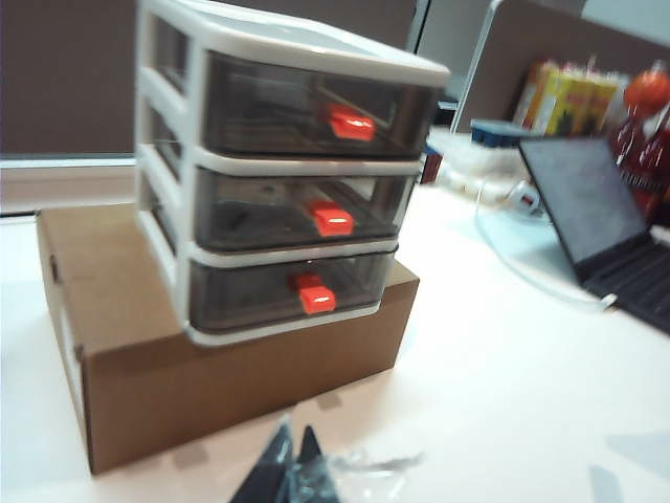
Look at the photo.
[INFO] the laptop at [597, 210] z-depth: 73 cm.
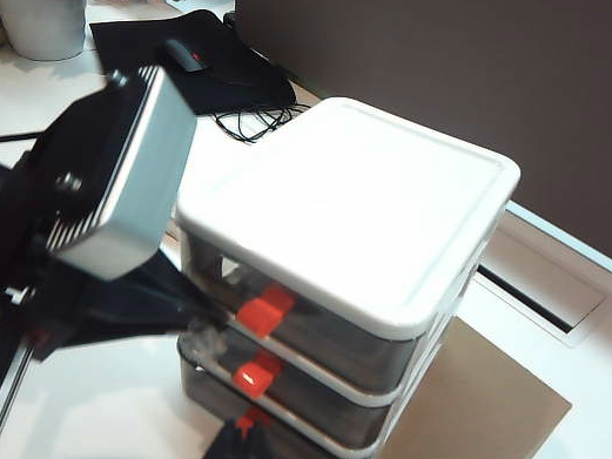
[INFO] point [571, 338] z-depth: 56 cm.
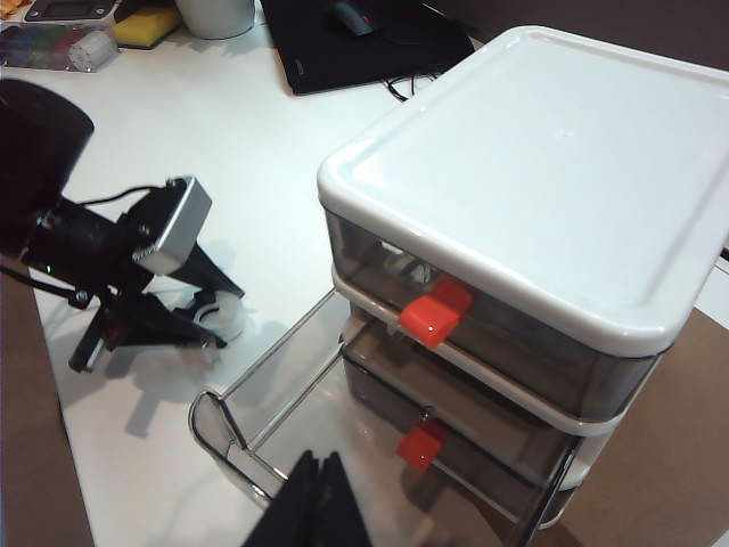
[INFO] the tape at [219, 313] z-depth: 44 cm.
